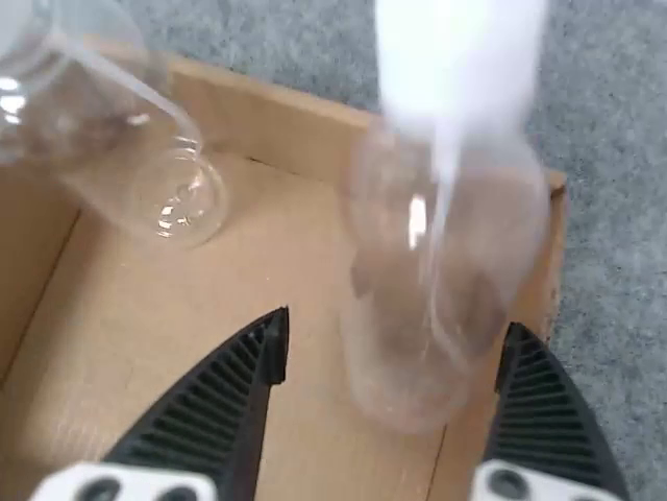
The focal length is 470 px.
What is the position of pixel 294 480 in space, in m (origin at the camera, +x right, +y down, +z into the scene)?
(-0.021, 0.097, 0.200)

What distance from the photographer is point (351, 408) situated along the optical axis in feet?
0.68

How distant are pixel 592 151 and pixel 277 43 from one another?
0.18 metres

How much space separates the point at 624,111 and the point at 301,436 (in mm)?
238

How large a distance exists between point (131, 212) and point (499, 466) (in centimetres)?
20.5

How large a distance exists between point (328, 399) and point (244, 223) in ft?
0.30

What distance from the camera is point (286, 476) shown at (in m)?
0.20

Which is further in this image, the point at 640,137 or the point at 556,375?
the point at 640,137

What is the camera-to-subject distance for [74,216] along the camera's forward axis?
0.742 feet

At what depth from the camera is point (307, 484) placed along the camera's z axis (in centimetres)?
20.0

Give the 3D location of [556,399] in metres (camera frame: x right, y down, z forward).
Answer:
(0.044, 0.030, 0.097)

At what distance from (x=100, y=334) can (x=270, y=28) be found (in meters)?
0.18

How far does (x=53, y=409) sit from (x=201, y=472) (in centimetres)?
16.3

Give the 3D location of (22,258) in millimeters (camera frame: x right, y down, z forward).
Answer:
(-134, 3, 198)

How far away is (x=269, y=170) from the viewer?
234 mm

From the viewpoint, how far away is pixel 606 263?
0.24 m

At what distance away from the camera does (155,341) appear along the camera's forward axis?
0.21 meters

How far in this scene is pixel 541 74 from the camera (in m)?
0.26

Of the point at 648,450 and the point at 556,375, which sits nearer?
the point at 556,375

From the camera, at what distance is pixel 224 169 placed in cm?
23.3
